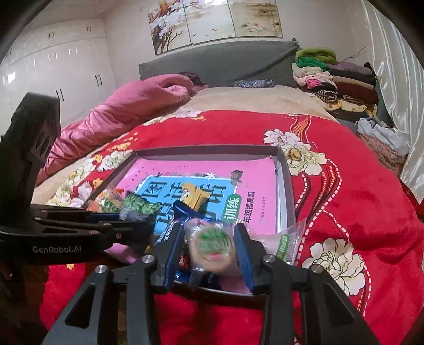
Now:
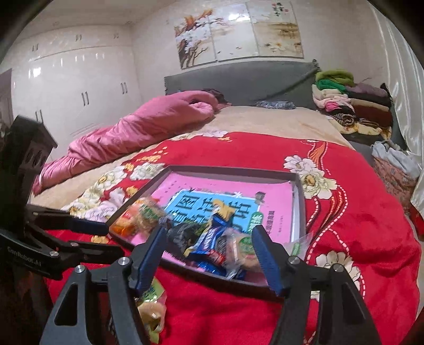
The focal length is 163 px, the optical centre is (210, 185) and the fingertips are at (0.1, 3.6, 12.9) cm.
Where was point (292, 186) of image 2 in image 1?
[274, 162]
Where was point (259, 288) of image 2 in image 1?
[242, 297]
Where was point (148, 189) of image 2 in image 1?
[113, 179]
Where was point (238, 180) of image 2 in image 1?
[211, 158]
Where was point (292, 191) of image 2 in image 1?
[274, 167]
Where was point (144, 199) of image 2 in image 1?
[106, 191]
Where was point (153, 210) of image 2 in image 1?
[114, 203]
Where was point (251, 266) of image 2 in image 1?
[220, 268]
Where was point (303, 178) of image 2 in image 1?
[286, 152]
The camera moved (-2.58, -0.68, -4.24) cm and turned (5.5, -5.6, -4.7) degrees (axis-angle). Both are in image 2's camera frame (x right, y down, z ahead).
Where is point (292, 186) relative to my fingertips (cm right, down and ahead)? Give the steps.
In image 1: (274, 162)
Lens distortion: small
Without the rotation = (274, 162) rotated by (-5.5, 5.6, 4.7) degrees = (294, 183)
Shift in y = 183 − 186 = -3 px, too small to triangulate
Depth by eye ≈ 27.9 cm
Right of the camera ≈ 15.4 cm
Down from the camera ≈ 0.2 cm
Offset = (right, down, depth) − fingertips = (15.4, 0.2, 27.9) − (0.1, 3.6, 12.9) = (15.3, -3.4, 15.0) cm
Between the fingers? no
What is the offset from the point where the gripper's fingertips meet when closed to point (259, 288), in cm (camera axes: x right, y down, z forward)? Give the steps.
In image 1: (242, 297)
Lens distortion: large, but it has little effect on this depth
Without the rotation = (242, 297) rotated by (-5.5, 5.6, 4.7) degrees = (251, 328)
Shift in y = 328 − 288 = 40 px
Pixels from centre = 328 − 185 = 143 px
Depth = (focal length × move down − pixels from centre × move ahead) / shift = (163 × (-0.68) − 143 × (-4.24)) / 40 = (-110.84 − (-606.32)) / 40 = 495.48 / 40 = 12.4 cm
Right of the camera ≈ 4.6 cm
Down from the camera ≈ 9.5 cm
Offset = (right, down, depth) − fingertips = (4.6, 9.5, 12.4) − (0.1, 3.6, 12.9) = (4.5, 5.9, -0.5) cm
Between the fingers? no
